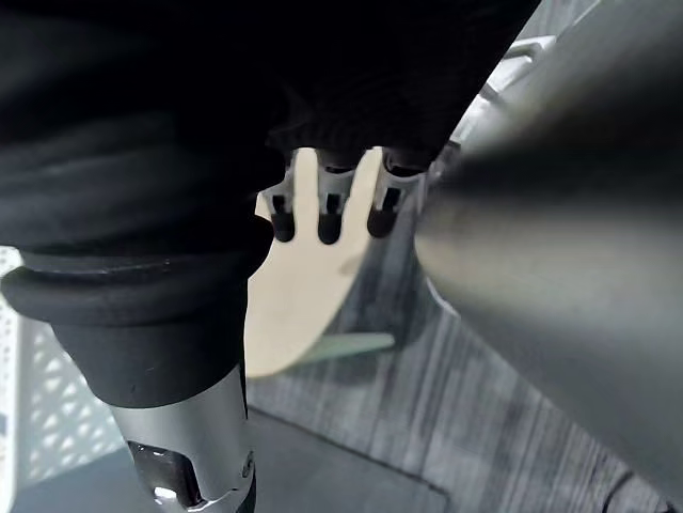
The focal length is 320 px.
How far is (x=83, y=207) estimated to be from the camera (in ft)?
0.142

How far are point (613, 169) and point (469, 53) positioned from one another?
0.054 metres

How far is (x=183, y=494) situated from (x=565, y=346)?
118mm

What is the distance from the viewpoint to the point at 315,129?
0.081 meters

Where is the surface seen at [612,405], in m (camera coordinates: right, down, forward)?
(0.084, 0.040, 0.095)

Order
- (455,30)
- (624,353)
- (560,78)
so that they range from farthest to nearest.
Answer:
(560,78), (624,353), (455,30)

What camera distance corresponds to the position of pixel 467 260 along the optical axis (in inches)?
6.06

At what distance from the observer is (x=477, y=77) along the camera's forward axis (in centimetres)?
7.6

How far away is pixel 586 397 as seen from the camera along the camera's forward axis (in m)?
0.104

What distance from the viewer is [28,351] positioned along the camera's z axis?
306 mm

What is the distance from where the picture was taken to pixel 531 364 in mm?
129

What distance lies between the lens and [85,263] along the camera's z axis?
4.8cm

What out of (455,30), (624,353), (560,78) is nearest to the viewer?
(455,30)

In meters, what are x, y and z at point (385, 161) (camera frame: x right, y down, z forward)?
(0.024, -0.048, 0.142)

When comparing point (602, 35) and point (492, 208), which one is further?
point (492, 208)

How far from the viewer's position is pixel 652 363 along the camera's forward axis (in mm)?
78

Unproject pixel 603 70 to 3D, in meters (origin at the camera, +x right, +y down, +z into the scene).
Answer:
(0.081, -0.060, 0.094)

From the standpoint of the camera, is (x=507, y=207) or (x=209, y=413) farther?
(x=507, y=207)

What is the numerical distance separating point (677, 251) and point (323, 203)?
0.453ft

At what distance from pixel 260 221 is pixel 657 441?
119 millimetres

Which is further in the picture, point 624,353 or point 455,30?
point 624,353

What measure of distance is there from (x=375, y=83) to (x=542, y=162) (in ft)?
0.247
